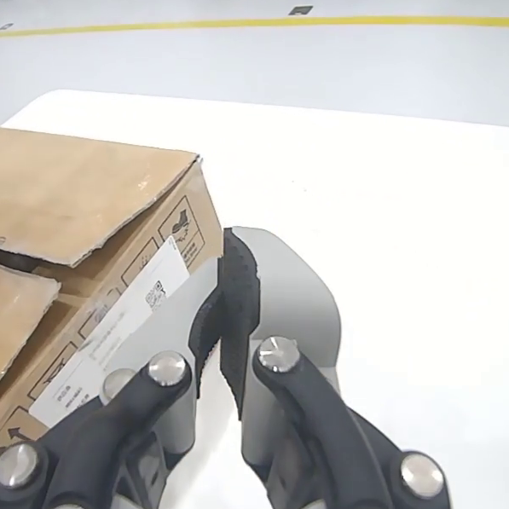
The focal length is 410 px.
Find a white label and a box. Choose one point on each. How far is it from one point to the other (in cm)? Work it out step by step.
White label: pixel (78, 380), depth ≈ 23.7 cm
Box: pixel (37, 234), depth ≈ 25.0 cm
Gap across the image ≈ 9.1 cm
Depth gap = 25.0 − 23.7 = 1.3 cm
Straight-line distance = √(gap across the image² + depth gap²) = √(9.1² + 1.3²) = 9.2 cm
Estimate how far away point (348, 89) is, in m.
1.700
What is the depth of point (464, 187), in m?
0.417
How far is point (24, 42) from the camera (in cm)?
299.1
